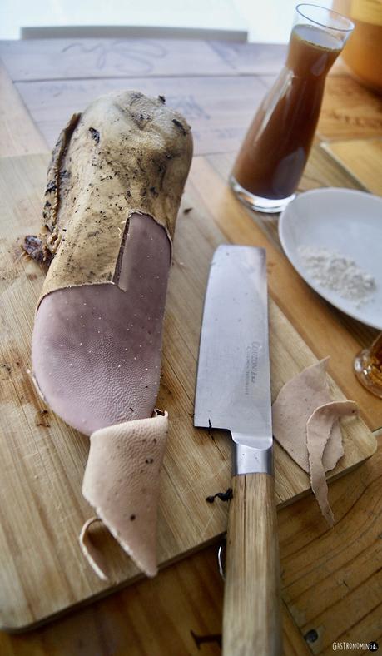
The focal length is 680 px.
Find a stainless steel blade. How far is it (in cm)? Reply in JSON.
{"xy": [235, 350], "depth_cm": 45.3}
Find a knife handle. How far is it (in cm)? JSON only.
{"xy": [251, 570], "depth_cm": 34.6}
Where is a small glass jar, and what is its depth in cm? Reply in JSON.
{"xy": [290, 112], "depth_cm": 53.8}
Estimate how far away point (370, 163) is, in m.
0.688
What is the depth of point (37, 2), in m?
0.752
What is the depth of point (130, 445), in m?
0.364
